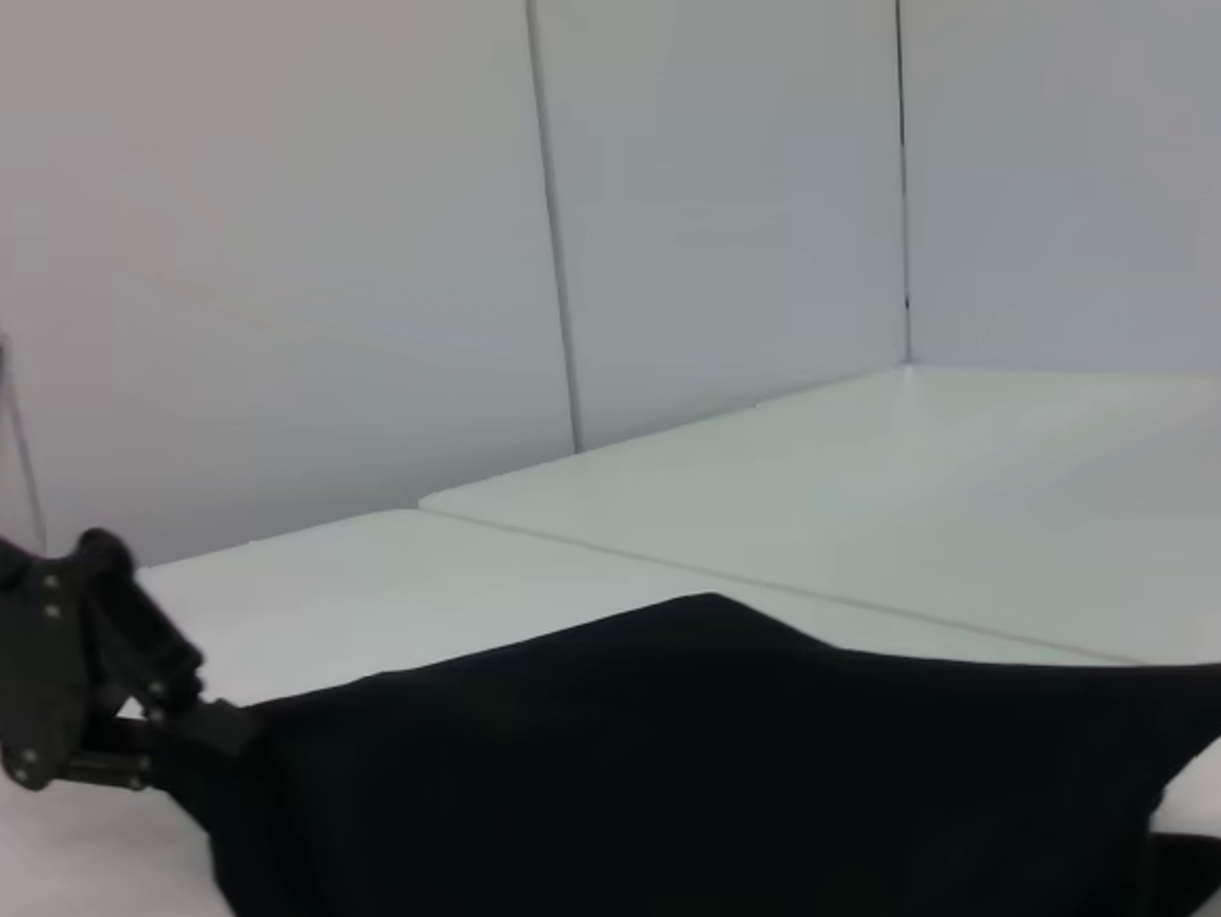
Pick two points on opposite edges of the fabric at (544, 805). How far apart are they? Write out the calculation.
True span ~ 31.8 cm
Edge pixels: (182, 805), (1156, 805)
Span in the image = 1156 - 182 = 974 px
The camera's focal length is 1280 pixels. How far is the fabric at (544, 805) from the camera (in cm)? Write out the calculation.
Depth = focal length * true span / span in the image = 1280 * 31.8 / 974 = 41.8 cm
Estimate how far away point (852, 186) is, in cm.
120.3
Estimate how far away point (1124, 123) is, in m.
1.060
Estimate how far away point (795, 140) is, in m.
1.154
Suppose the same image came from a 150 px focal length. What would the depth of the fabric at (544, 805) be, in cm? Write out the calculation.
Depth = focal length * true span / span in the image = 150 * 31.8 / 974 = 4.9 cm
